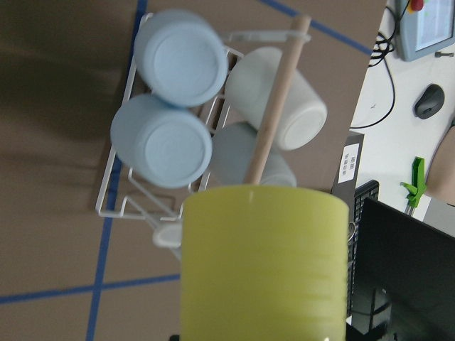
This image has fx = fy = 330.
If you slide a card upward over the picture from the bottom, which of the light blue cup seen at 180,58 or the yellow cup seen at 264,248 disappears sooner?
The yellow cup
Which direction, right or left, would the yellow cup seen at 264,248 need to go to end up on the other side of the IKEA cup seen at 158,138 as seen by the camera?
Left
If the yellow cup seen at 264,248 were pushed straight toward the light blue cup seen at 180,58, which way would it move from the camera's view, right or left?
Left
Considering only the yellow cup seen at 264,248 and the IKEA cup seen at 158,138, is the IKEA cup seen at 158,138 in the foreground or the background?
The background
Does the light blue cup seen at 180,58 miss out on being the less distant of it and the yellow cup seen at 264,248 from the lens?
Yes
